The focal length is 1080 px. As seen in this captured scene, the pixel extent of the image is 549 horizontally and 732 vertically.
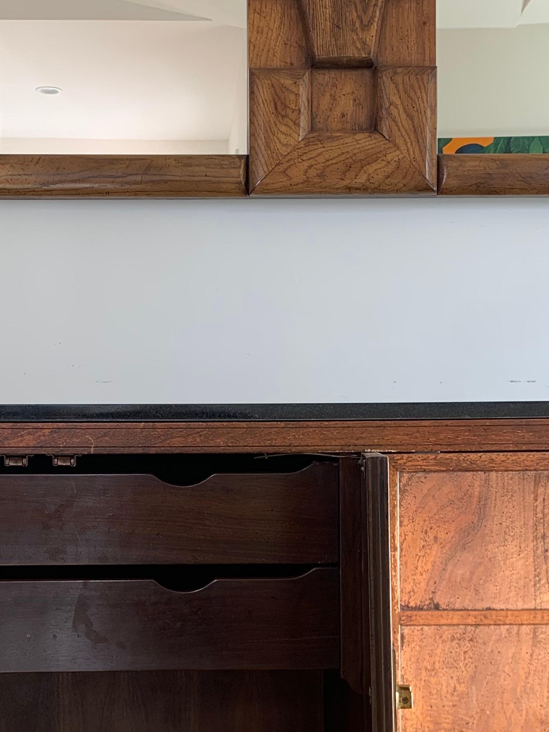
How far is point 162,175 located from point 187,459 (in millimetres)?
482

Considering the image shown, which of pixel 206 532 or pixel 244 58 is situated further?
pixel 244 58

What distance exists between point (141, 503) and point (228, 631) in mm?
180

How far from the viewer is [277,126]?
5.60ft

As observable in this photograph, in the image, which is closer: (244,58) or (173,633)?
(173,633)

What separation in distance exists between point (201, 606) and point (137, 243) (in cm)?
69

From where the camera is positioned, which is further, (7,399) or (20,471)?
(7,399)

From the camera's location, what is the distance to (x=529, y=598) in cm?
121

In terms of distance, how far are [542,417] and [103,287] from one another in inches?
30.2

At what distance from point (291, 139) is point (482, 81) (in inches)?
12.2

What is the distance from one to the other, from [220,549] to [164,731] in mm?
506

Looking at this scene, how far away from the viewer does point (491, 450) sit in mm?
1220

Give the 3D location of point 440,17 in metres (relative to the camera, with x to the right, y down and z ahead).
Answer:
(0.25, -0.53, 1.75)

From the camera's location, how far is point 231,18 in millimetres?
1731

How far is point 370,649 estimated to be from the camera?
1116 mm

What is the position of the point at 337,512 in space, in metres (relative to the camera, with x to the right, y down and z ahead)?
(0.07, 0.17, 1.25)

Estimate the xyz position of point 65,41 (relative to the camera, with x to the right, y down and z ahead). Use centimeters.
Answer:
(-32, -49, 170)

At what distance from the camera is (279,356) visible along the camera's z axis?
1.72 m

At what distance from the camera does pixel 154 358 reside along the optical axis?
1.70 meters

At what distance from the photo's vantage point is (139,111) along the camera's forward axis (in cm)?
170

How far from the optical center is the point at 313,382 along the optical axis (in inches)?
67.7
